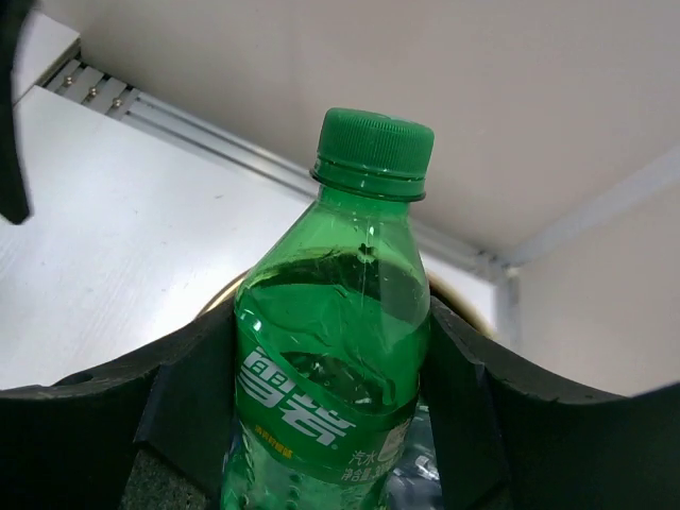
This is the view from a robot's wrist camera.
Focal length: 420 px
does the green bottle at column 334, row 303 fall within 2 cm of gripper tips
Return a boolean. False
